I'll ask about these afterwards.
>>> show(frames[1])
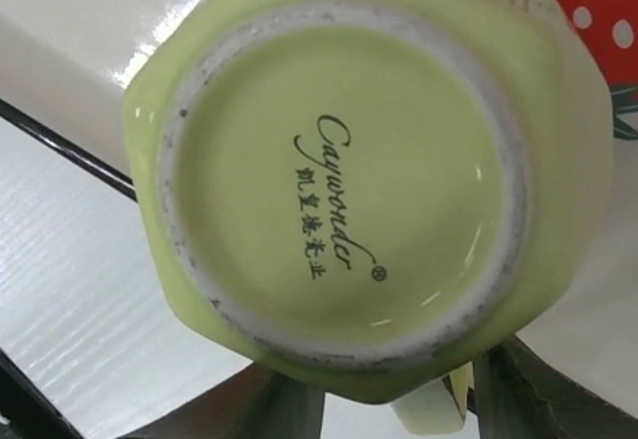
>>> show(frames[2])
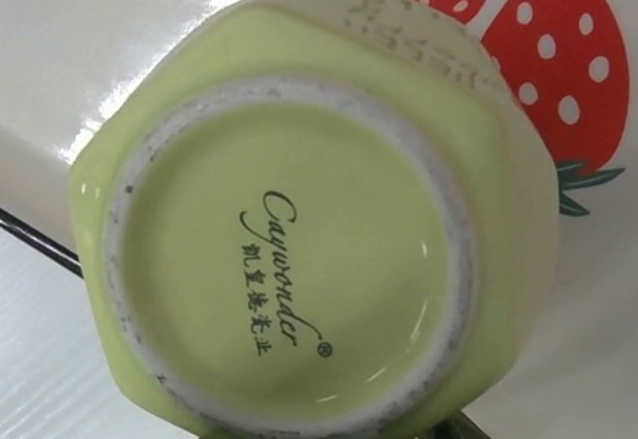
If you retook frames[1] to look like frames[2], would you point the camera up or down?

up

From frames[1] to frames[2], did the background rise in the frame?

no

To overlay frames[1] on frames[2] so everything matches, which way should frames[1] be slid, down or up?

down

